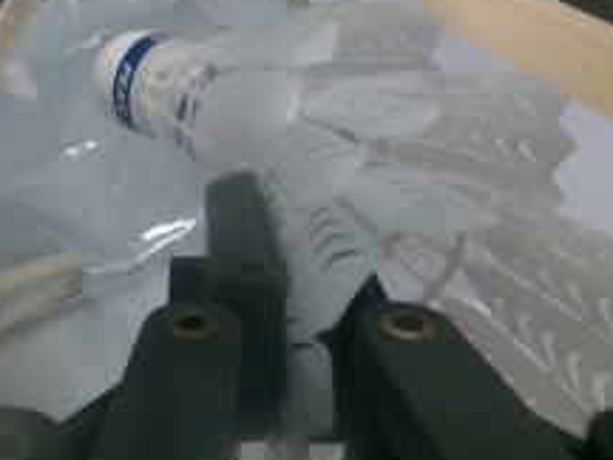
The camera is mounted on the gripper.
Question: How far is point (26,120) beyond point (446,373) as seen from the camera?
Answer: 32.5 cm

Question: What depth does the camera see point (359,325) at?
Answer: 7.4 cm

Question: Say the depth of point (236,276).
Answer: 7.8 cm

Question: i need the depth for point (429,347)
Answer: 7.0 cm

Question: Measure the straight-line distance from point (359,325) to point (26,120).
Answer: 38.1 cm

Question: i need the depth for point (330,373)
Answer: 7.9 cm

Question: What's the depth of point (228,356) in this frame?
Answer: 6.5 cm

